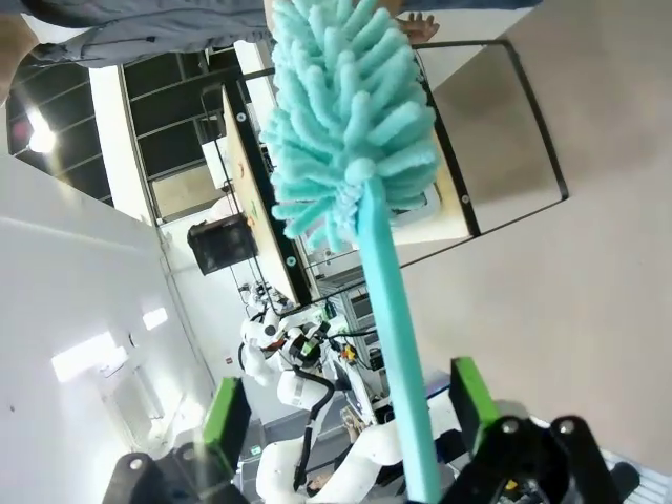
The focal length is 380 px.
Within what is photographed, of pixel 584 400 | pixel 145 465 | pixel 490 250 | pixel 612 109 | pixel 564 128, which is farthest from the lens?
pixel 490 250

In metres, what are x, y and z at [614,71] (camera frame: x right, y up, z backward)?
(0.289, 0.193, -0.272)

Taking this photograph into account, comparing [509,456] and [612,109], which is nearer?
[509,456]

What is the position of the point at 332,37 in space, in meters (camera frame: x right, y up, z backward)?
(0.002, 0.104, -0.155)

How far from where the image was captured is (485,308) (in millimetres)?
782

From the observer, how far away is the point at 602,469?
0.212 feet

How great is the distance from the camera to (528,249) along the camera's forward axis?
0.56 m

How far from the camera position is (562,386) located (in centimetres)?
55.4

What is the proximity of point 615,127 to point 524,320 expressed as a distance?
16.41 inches

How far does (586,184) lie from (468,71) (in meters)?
0.27

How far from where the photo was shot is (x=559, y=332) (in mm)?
532

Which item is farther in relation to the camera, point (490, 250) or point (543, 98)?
point (490, 250)

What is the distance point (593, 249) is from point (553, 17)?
29.0cm

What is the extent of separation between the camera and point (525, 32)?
37.0 centimetres

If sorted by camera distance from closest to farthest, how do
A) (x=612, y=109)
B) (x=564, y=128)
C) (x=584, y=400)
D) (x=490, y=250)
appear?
(x=612, y=109) → (x=564, y=128) → (x=584, y=400) → (x=490, y=250)

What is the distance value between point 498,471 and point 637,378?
470 mm

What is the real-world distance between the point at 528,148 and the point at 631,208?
0.19m

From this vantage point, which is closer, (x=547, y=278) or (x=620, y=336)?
(x=620, y=336)

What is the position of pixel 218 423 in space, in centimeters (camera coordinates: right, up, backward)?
(-3.2, -4.7, -10.3)

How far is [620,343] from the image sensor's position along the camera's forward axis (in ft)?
1.29

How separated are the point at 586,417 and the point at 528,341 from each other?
0.613ft

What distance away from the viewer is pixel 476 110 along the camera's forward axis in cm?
55.9

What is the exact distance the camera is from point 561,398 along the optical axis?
56.2 centimetres
